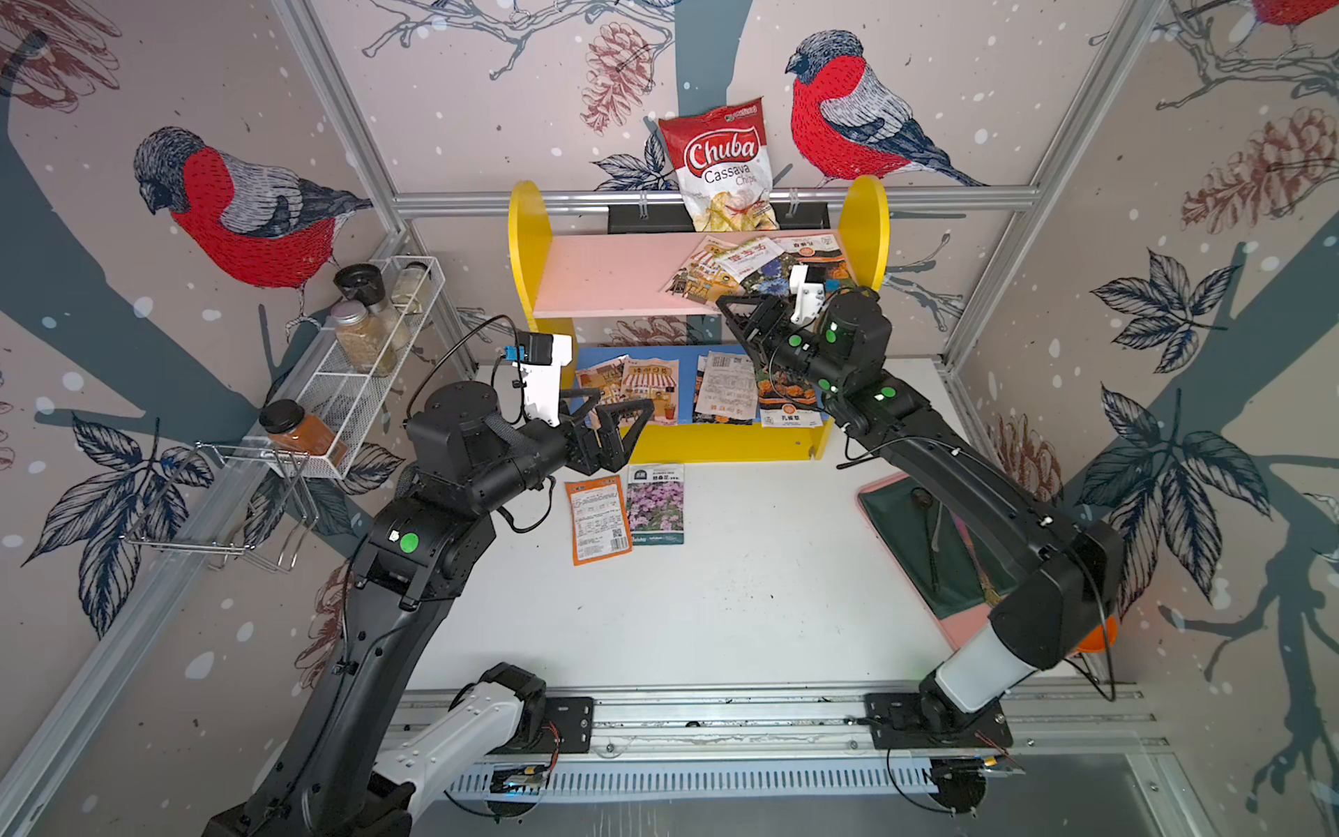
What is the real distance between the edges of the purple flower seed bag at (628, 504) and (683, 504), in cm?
10.8
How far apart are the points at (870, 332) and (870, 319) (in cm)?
2.1
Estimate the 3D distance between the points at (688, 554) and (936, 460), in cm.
52.3
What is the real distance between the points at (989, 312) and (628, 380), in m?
0.823
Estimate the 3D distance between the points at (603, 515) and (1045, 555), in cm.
71.6
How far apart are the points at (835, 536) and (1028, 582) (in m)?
0.513
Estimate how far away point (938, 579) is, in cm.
88.5
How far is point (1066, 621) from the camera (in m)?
0.435
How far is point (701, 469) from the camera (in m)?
1.042
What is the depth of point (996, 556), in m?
0.483
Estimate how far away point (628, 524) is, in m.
0.957
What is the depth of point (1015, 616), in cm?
46.8
